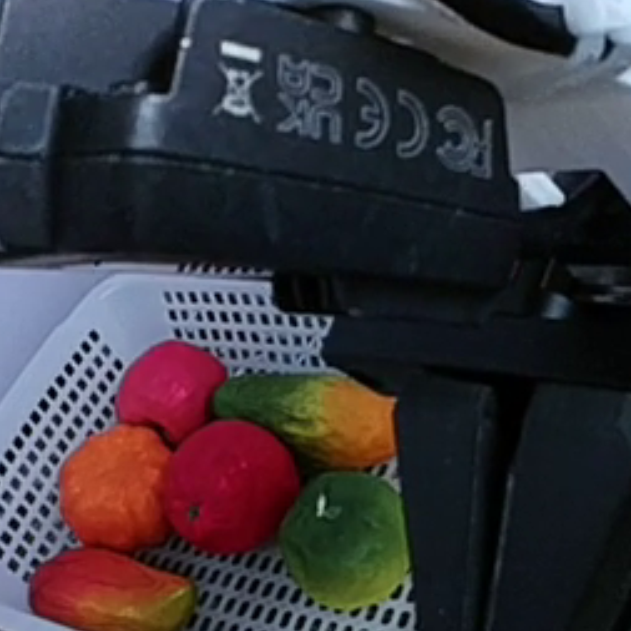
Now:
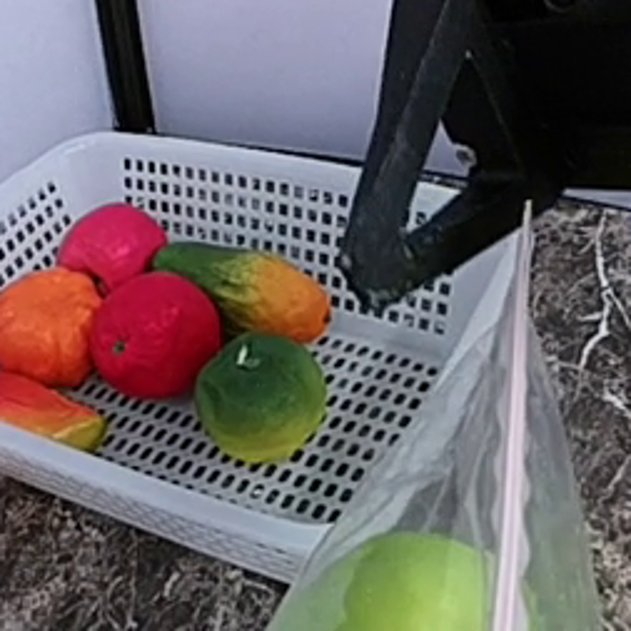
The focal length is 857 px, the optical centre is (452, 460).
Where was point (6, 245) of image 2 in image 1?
[60, 409]
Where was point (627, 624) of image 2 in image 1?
out of view
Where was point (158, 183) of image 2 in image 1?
[203, 312]
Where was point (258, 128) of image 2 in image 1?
hidden
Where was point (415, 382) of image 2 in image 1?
hidden
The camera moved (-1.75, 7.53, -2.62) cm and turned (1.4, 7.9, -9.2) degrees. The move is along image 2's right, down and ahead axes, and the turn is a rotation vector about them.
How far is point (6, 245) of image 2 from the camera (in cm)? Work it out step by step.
In image 1: (60, 409)
Lens distortion: too large to triangulate
Depth ≈ 49.9 cm
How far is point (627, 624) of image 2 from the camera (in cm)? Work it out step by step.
In image 1: out of view, so can't triangulate
Depth ≈ 42.7 cm
